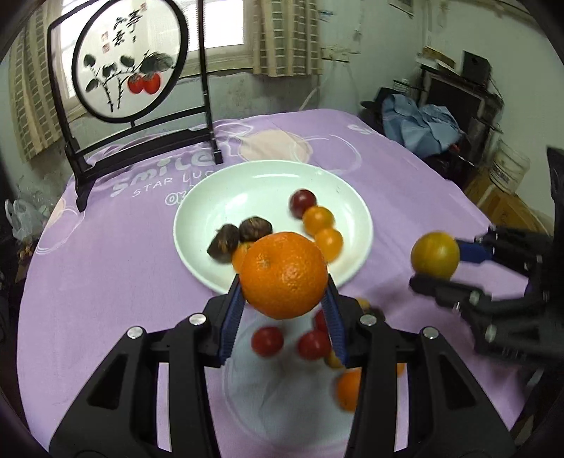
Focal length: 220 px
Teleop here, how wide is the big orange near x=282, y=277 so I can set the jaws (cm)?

I'd say 4.2 centimeters.

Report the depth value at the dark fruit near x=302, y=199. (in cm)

The dark fruit near x=302, y=199 sits about 27.9 centimeters away.

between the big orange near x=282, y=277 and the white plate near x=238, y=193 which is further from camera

The white plate is the farther one.

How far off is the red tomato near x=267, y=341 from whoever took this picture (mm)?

Estimated at 169 millimeters.

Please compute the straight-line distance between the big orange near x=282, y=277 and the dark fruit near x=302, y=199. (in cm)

~19.6 centimeters

